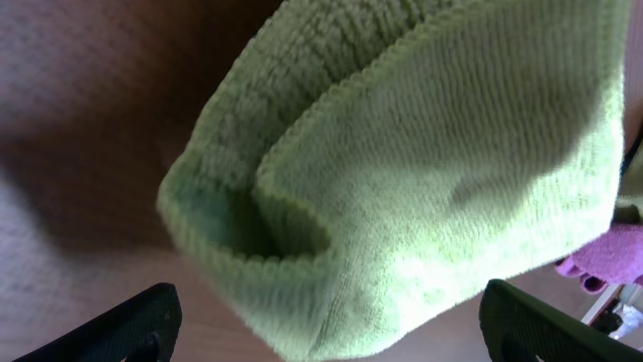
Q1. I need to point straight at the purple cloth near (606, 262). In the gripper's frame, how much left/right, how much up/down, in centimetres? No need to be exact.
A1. Right 31 cm; down 16 cm.

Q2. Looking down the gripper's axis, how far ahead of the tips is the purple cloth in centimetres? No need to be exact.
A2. 21 cm.

